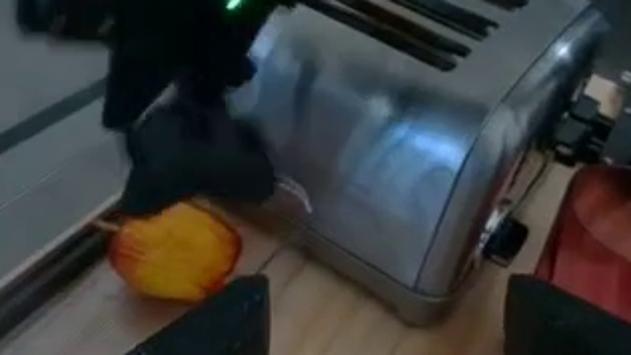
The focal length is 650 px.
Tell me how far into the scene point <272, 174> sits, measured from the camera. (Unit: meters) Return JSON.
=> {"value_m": 0.280}
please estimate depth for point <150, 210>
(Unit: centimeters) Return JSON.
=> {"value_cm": 32.8}
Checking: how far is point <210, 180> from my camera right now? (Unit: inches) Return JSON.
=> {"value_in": 10.4}
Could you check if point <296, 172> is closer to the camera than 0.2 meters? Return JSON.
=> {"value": false}
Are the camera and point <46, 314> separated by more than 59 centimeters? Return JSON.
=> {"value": false}
